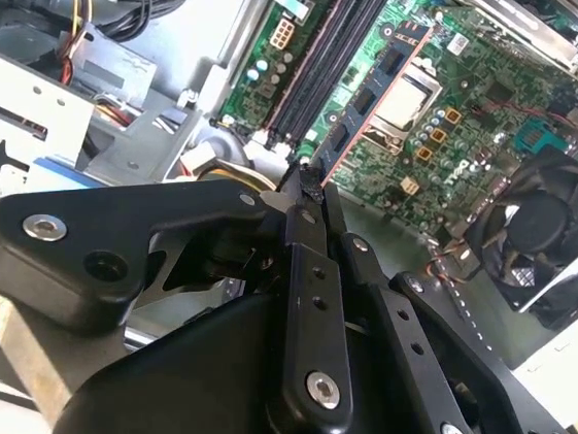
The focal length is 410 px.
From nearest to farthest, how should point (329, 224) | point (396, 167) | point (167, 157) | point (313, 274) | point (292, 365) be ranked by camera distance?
1. point (292, 365)
2. point (313, 274)
3. point (329, 224)
4. point (167, 157)
5. point (396, 167)

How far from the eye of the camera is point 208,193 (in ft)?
0.349

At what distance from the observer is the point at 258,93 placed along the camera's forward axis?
320 mm

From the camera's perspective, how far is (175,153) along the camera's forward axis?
9.97 inches

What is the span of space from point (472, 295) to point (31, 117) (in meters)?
0.316

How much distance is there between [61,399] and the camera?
6.0 centimetres

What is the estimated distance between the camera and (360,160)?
350 mm

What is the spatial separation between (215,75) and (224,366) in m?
0.288

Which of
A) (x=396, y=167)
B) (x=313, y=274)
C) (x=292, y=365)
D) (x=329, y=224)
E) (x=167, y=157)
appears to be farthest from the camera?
(x=396, y=167)

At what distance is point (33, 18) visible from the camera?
26.1 cm

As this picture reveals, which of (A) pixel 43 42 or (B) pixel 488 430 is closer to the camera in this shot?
(B) pixel 488 430

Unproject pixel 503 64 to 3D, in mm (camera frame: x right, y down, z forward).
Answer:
(166, -119, 310)

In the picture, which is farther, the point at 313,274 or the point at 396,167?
the point at 396,167

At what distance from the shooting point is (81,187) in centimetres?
18.9

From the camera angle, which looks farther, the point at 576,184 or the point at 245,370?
the point at 576,184

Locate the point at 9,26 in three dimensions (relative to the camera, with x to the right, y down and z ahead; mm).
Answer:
(-166, -114, 242)

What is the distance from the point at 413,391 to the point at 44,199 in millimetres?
75

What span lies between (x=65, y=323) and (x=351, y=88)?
0.959ft

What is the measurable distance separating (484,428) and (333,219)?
73 millimetres

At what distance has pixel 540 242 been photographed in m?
0.261

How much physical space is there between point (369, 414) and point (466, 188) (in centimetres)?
33.4

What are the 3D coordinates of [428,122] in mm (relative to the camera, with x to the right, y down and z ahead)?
(115, -78, 333)

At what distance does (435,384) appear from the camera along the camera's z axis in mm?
74
